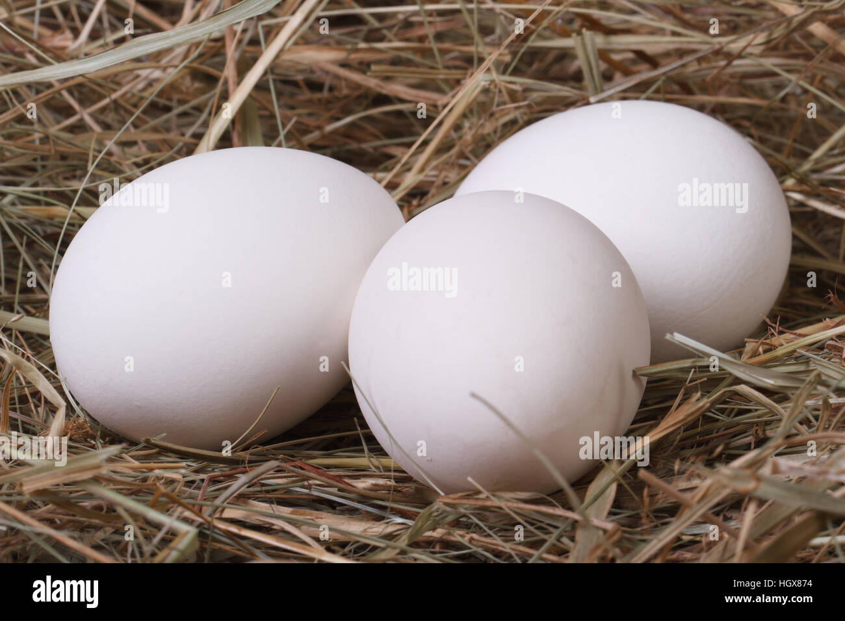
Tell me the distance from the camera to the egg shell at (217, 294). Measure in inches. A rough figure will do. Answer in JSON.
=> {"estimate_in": 6}
